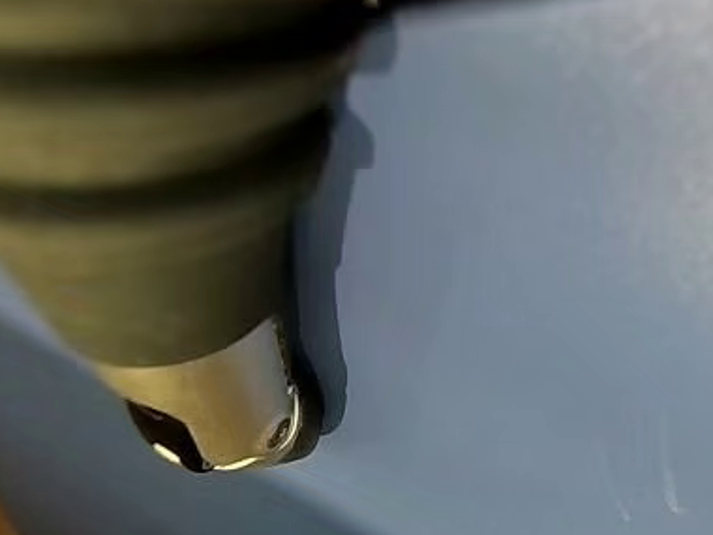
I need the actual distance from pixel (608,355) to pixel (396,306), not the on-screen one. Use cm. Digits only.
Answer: 3.9
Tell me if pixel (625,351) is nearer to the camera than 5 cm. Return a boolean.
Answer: False
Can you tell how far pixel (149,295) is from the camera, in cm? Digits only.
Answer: 7.6
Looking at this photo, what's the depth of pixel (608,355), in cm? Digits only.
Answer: 7.0
